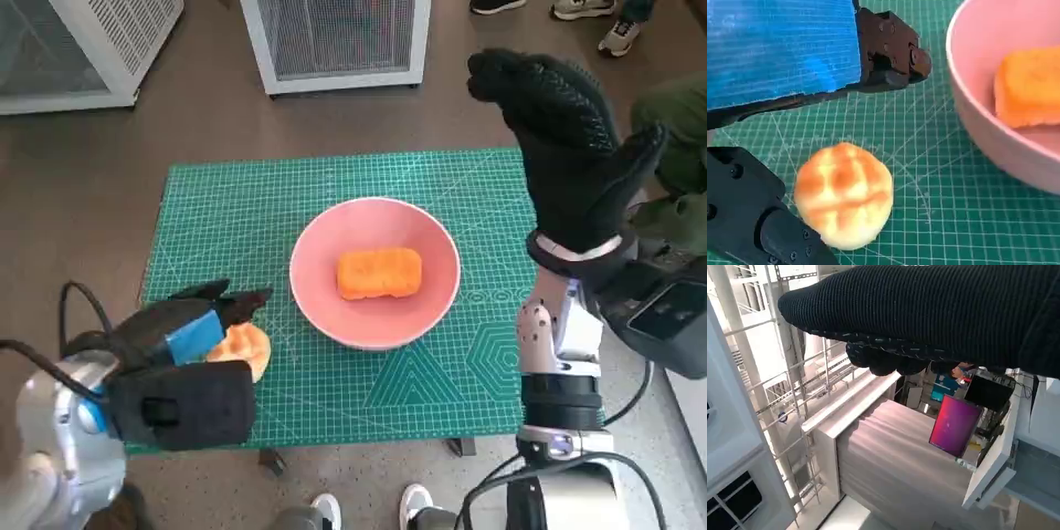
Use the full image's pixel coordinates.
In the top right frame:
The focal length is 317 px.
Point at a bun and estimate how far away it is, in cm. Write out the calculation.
Pixel: (845, 194)
Edge pixels: (809, 158), (880, 230)
Size in the image = √((880 − 809)² + (230 − 158)²) = 101 px
Physical size ≈ 7.5 cm
Distance from the camera = focal length × physical size / size in the image = 317 × 7.5 / 101 = 23.5 cm
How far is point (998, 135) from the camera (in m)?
0.18
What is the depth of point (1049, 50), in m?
0.25
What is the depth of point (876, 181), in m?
0.22
